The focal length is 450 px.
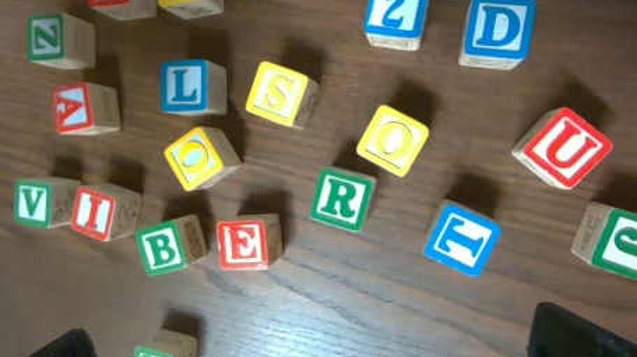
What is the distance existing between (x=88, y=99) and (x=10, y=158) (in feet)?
0.356

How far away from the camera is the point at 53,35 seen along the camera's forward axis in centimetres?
28.5

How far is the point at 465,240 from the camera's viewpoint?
0.782 feet

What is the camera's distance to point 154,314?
31.4cm

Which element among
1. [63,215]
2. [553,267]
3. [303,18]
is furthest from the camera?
[63,215]

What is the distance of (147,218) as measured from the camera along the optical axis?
0.311 meters

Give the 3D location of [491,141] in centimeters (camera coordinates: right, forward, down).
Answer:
(9.8, 26.2, -2.1)

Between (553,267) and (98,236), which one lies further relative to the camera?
(98,236)

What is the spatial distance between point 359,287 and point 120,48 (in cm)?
22.9

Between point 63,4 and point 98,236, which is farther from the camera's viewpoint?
point 63,4

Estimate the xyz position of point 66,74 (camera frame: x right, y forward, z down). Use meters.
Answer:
(-0.182, 0.319, -0.075)

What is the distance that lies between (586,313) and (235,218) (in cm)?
20.8

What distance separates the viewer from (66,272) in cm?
32.9

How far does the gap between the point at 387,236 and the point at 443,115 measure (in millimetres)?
79

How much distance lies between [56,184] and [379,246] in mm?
218

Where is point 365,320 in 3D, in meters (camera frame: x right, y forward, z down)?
(0.029, 0.283, 0.089)

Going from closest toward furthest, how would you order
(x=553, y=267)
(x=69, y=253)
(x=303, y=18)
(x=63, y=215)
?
(x=553, y=267), (x=303, y=18), (x=63, y=215), (x=69, y=253)

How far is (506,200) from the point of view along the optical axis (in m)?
0.262

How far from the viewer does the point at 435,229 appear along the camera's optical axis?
0.241m

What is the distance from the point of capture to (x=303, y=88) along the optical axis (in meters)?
0.253

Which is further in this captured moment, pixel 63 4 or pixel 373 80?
pixel 63 4

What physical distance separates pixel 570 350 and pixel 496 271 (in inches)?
7.62

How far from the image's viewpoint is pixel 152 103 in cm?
30.6
